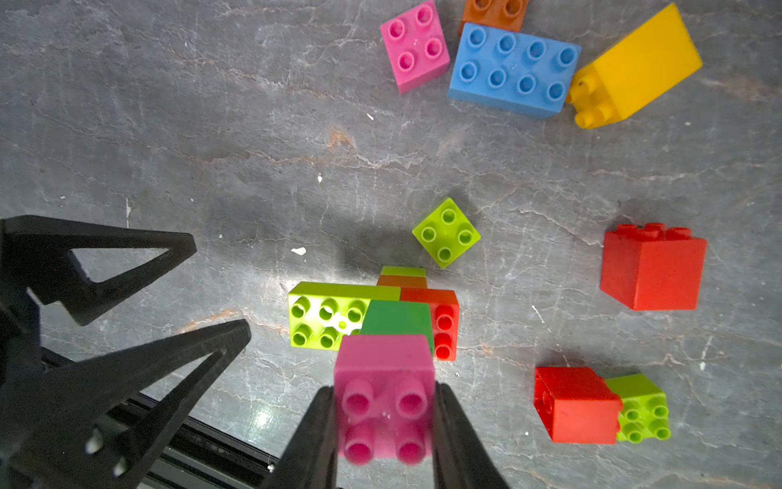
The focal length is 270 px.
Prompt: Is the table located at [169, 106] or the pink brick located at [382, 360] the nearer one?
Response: The pink brick is closer to the camera.

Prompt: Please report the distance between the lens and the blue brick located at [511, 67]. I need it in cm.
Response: Maybe 15.1 centimetres.

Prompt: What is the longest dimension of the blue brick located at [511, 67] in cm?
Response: Looks like 6.3 centimetres.

